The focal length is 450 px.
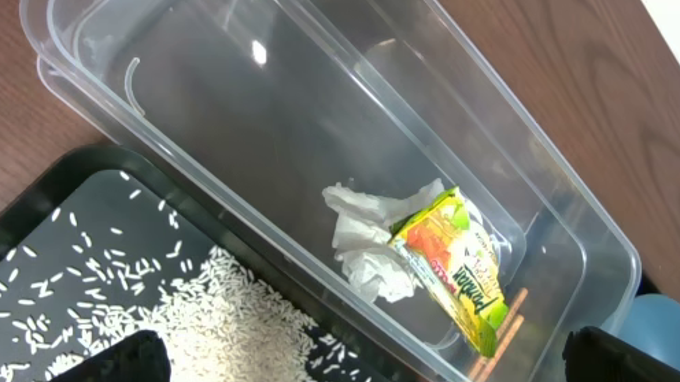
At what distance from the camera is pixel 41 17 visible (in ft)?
0.769

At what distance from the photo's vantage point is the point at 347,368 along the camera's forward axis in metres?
0.296

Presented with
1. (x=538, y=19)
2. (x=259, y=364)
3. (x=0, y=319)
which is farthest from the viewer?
(x=538, y=19)

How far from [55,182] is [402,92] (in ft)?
0.686

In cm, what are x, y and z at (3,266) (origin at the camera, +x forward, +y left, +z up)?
(22.4, 16.4, -3.7)

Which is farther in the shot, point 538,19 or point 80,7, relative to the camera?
point 538,19

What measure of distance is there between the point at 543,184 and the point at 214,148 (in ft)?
0.646

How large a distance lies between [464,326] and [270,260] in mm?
136

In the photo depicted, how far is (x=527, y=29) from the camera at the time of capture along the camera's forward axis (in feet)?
1.220

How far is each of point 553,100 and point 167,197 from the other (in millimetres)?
324

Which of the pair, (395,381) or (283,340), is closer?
(283,340)

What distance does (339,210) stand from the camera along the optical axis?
0.275m

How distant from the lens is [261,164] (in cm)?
27.4

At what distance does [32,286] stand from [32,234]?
2.6 centimetres

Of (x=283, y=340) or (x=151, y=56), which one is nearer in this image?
(x=151, y=56)

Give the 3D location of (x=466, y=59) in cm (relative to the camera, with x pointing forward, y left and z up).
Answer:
(22.1, -6.4, 6.6)

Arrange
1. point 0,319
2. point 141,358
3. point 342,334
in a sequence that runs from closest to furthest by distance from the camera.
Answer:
point 141,358
point 0,319
point 342,334

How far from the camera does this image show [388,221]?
27.2cm

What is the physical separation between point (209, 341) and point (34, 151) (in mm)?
136

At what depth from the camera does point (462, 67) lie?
8.94 inches

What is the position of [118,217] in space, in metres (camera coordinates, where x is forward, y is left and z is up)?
(0.244, 0.118, -0.014)

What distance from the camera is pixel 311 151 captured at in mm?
288

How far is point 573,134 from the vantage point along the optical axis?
0.393 meters
